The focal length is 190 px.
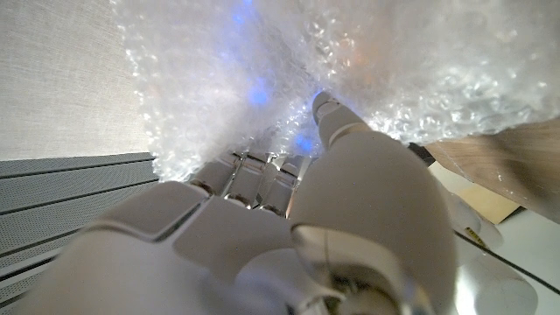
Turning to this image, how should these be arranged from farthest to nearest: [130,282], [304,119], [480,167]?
[480,167] → [304,119] → [130,282]

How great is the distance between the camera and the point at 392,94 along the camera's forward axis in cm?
13.5

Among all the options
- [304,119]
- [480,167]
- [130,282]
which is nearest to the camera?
[130,282]

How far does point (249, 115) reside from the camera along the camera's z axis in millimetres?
132

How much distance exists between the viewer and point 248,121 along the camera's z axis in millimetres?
132

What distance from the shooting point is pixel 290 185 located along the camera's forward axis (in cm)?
11.8

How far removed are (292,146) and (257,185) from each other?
1.50 inches

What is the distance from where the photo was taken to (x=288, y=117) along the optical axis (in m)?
0.130

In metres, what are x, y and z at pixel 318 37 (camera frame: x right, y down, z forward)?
(0.022, -0.073, 0.121)

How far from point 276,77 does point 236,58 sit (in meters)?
0.027

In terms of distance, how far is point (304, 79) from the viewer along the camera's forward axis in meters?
0.126

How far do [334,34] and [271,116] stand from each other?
0.200 ft

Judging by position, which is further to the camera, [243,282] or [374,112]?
[374,112]

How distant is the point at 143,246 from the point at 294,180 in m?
0.082

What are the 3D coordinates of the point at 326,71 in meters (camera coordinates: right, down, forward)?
(0.028, -0.056, 0.126)

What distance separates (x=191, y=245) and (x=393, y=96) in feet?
0.476

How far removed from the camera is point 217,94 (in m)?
0.127

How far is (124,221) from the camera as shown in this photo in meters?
0.057

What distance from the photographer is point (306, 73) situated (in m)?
0.125

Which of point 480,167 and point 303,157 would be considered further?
point 480,167

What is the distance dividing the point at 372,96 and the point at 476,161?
30.8cm

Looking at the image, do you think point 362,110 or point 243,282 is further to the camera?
point 362,110

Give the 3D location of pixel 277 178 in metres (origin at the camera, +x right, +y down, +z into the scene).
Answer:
(-0.003, 0.008, 0.120)
